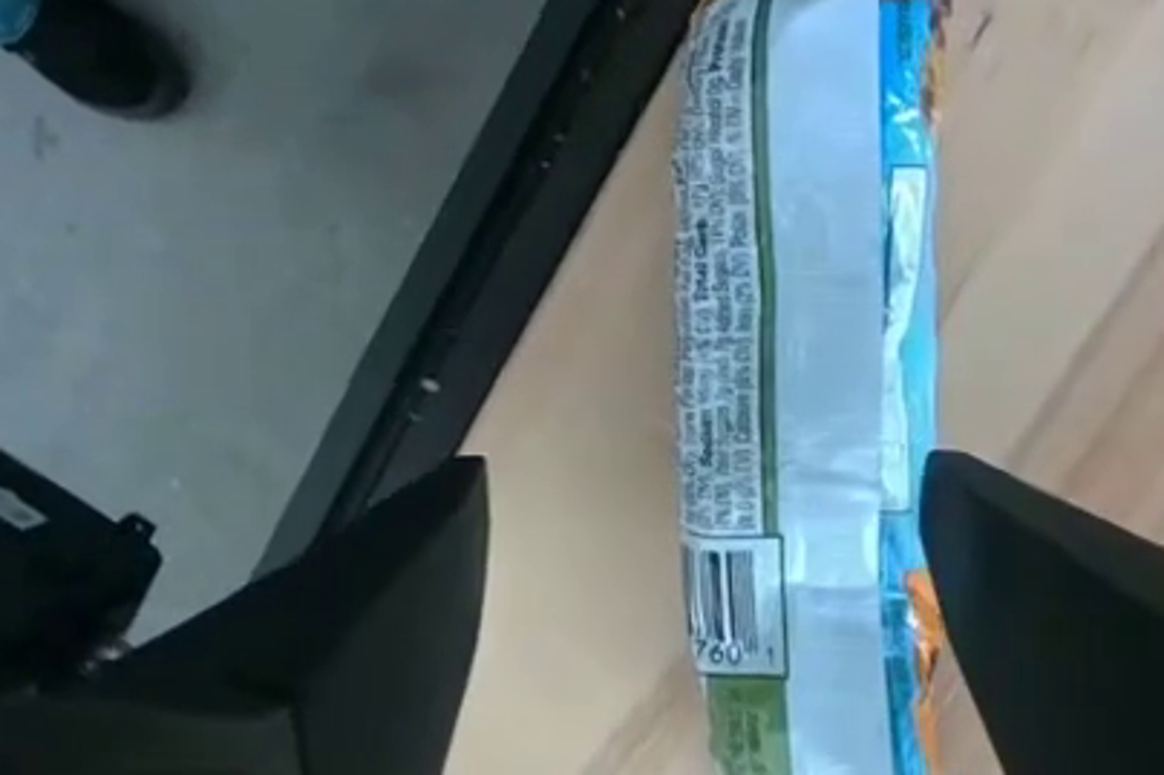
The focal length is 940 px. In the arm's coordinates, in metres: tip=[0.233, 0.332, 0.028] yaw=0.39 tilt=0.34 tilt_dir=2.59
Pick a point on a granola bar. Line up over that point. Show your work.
Granola bar: pixel (811, 378)
Going straight down, the gripper lands at: (740, 481)
Offset right in the picture ~ 0.009 m
Offset up in the picture ~ 0.014 m
Picture right, in the arm's axes = (cos(yaw), sin(yaw)) = (cos(0.39), sin(0.39)) = (0.925, 0.380)
Picture up, in the arm's axes = (-sin(yaw), cos(yaw)) = (-0.380, 0.925)
Move = offset right * picture right + offset up * picture up = 0.009 * (0.925, 0.380) + 0.014 * (-0.380, 0.925) = (0.003, 0.016) m
Goal = tip + move = (0.233, 0.332) + (0.003, 0.016) = (0.236, 0.348) m
Length of the move = sqrt(0.003**2 + 0.016**2) = 0.016 m
Lined up to begin with (within 0.02 m)? 0.016 < 0.02, so yes
